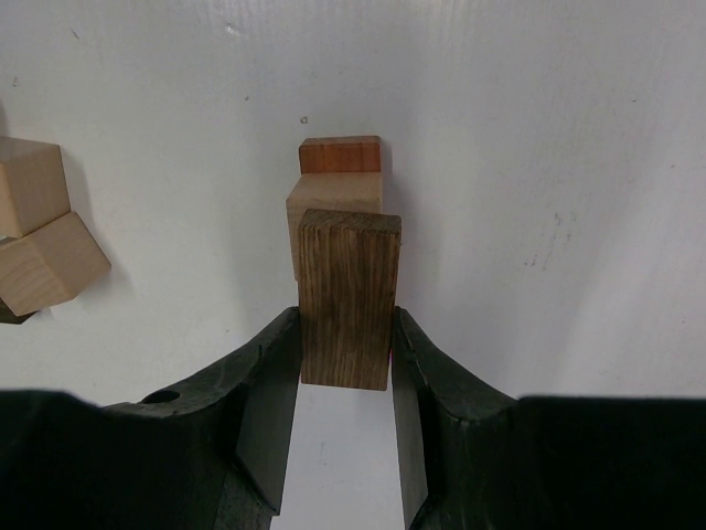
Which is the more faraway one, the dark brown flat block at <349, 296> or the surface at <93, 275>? The surface at <93, 275>
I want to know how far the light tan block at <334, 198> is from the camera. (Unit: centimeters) Approximately 14 centimeters
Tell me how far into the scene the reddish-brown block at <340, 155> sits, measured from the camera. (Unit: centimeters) Approximately 16 centimeters
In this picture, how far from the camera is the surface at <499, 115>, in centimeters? Approximately 16 centimeters
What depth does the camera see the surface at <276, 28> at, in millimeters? Approximately 152 millimeters
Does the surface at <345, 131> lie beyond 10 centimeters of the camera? Yes
